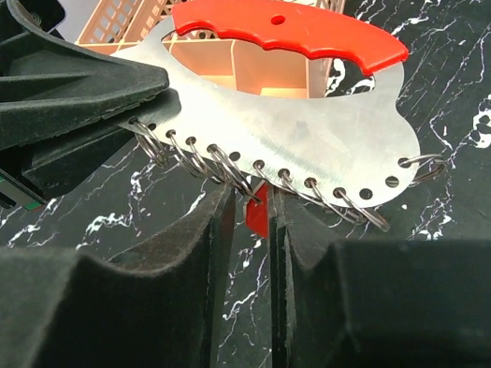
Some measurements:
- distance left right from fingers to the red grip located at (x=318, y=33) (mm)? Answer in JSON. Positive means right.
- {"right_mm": 30}
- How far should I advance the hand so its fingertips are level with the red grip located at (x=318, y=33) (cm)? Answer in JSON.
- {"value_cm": 5.8}
